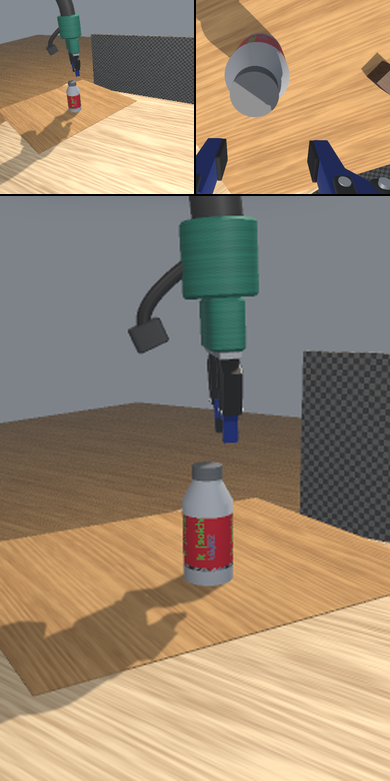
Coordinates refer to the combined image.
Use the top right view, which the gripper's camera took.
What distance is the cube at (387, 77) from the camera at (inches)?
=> The distance between the lens and the cube at (387, 77) is 9.0 in.
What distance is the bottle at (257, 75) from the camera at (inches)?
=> The distance between the lens and the bottle at (257, 75) is 4.5 in.
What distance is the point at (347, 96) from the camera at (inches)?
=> The distance between the lens and the point at (347, 96) is 10.2 in.
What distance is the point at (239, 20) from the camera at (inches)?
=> The distance between the lens and the point at (239, 20) is 8.2 in.
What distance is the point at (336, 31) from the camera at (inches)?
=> The distance between the lens and the point at (336, 31) is 8.9 in.
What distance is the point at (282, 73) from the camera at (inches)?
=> The distance between the lens and the point at (282, 73) is 5.6 in.
